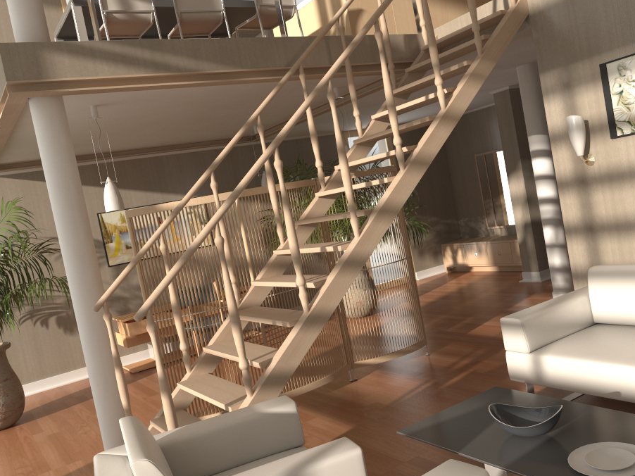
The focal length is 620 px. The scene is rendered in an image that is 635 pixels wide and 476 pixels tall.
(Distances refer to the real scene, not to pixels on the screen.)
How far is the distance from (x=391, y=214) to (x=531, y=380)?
1258 mm

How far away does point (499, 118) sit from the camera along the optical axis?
25.2 ft

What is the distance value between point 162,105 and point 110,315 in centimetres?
211

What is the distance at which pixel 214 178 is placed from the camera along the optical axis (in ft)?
13.6

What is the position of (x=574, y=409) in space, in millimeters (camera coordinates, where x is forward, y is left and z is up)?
(2848, -1185, -789)

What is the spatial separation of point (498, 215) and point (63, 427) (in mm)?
6658

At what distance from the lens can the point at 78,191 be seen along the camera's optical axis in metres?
3.97

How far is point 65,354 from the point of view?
22.9ft

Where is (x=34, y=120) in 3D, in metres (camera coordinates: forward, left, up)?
(3.91, 1.76, 0.73)

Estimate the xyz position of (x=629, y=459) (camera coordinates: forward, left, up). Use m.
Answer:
(2.28, -1.15, -0.82)

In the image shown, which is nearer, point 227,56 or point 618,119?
point 618,119

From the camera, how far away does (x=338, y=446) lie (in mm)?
2240

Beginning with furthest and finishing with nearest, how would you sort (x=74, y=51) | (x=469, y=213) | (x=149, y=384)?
(x=469, y=213), (x=149, y=384), (x=74, y=51)

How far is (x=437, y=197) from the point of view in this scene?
9.92 metres

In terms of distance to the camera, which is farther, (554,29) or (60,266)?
(60,266)

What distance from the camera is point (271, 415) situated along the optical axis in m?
2.81

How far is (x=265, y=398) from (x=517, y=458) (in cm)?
131

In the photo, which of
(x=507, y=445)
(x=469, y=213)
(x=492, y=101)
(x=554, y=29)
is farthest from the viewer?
(x=469, y=213)

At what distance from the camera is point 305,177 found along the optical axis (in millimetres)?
7515

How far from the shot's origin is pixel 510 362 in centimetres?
370

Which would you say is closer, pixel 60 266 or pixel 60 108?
pixel 60 108

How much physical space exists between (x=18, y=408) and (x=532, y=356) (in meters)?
4.46

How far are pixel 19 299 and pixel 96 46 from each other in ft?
8.69
